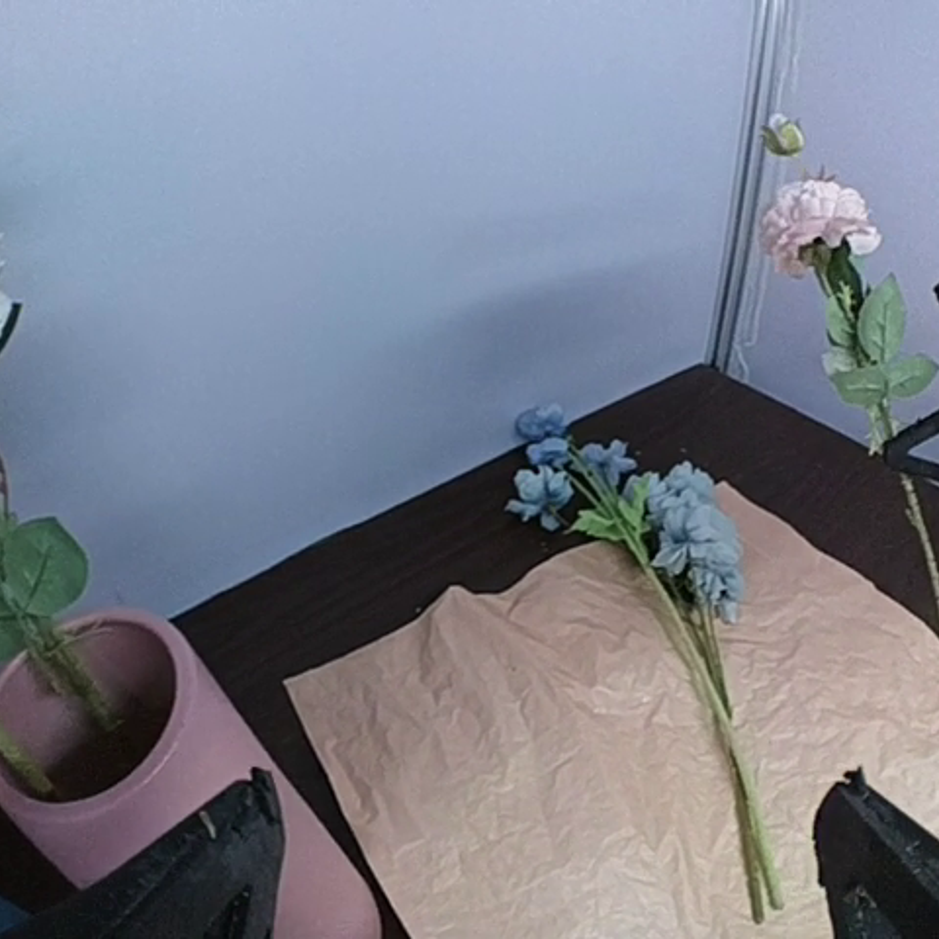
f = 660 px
Input: Swinging the camera right or left would put the pink vase farther from the centre of view. Which is it?
Output: right
Input: To tap the pink vase on the edge nearest to the gripper, which edge should the gripper aim for, left or right as seen by the camera?
Output: right
